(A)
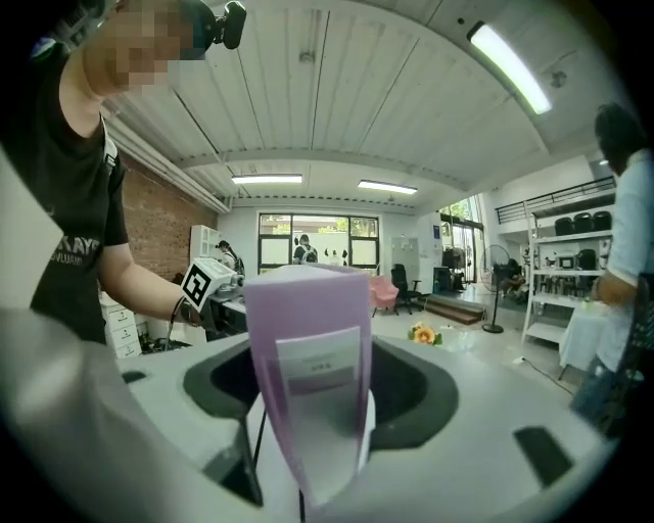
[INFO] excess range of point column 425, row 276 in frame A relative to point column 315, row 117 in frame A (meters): 2.33
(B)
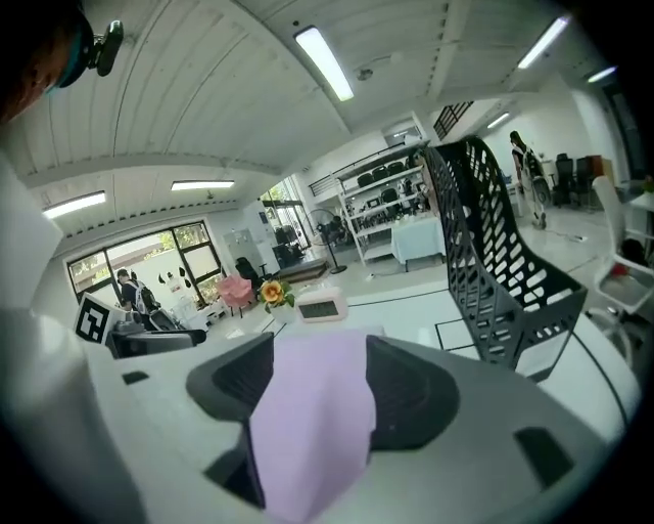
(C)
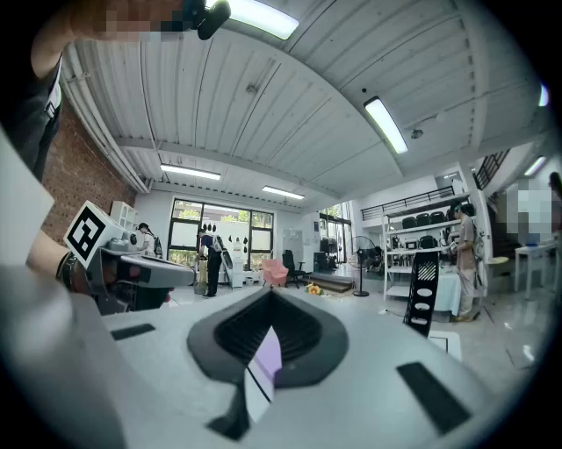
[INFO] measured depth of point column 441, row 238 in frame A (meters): 4.33
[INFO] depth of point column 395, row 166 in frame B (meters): 2.25
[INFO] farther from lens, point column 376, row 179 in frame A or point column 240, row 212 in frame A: point column 240, row 212 in frame A
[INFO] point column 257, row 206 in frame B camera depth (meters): 5.17
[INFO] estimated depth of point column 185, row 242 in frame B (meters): 3.20
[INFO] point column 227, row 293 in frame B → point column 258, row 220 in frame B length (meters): 2.99
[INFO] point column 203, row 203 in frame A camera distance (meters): 3.04
